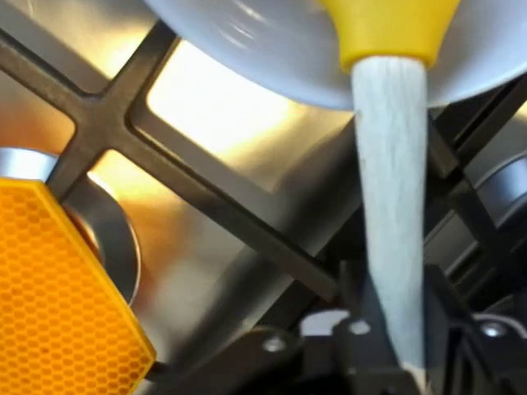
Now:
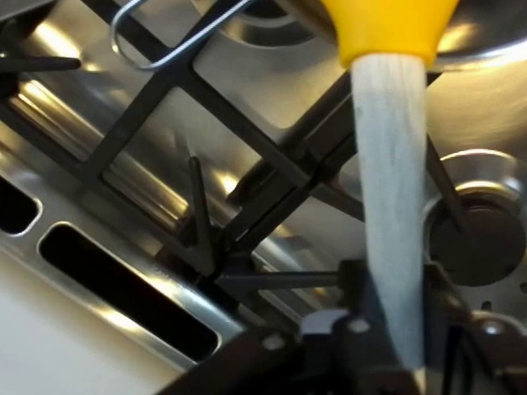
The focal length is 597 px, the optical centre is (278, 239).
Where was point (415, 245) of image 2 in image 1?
moved
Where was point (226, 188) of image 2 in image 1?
out of view
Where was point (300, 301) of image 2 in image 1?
out of view
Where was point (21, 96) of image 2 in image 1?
out of view
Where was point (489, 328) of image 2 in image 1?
on the gripper
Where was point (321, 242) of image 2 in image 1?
out of view
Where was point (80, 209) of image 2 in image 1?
out of view
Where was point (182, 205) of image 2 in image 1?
out of view
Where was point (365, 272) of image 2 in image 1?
on the gripper
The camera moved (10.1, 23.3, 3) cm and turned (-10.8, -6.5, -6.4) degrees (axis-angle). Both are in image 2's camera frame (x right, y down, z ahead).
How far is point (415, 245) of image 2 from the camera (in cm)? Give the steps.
In image 1: it moved, so can't triangulate
Depth ≈ 16.2 cm
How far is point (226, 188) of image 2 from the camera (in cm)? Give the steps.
In image 1: out of view, so can't triangulate
Depth ≈ 42.5 cm
